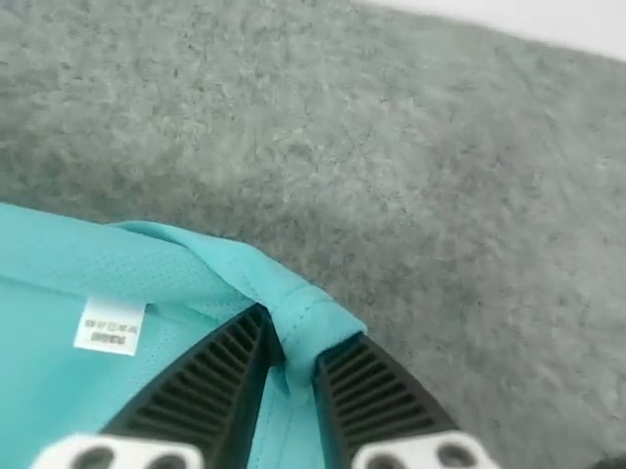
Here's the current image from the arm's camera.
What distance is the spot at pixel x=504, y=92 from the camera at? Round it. 9 inches
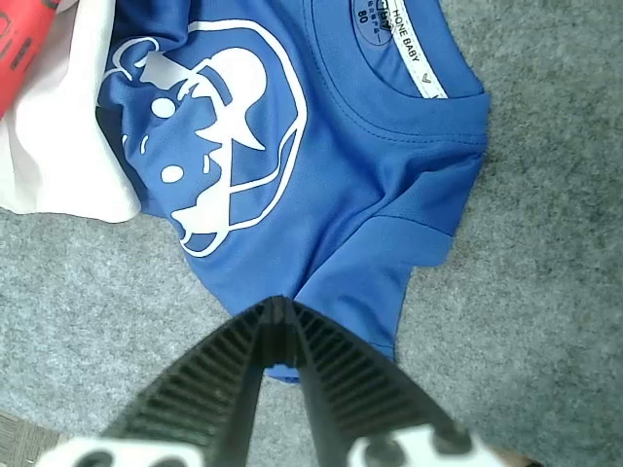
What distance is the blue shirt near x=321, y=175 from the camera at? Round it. 8 inches
